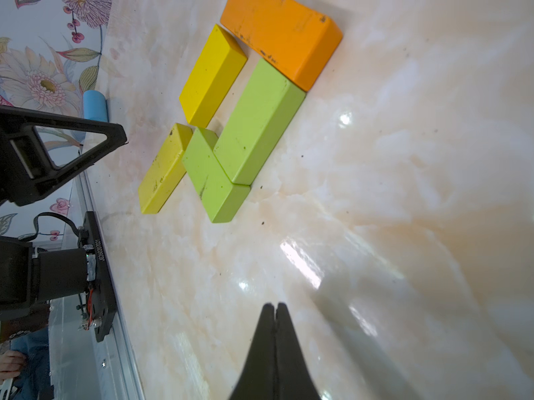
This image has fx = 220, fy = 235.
1. What's the move from fingertips to the yellow block at (222, 60), per gripper axis?
3.8 cm to the left; 9.5 cm up; 10.2 cm forward
